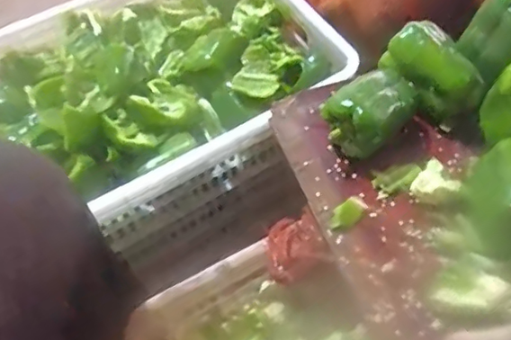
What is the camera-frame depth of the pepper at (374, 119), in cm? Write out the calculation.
Edges: (331, 144), (405, 78)
True span across the view ≈ 10.6 cm
Apparent span = √((405 − 331)² + (144 − 78)²) = 99 px
Focal length ≈ 540 px
Distance = focal length × true span ÷ apparent span = 540 × 10.6 ÷ 99 = 57.8 cm
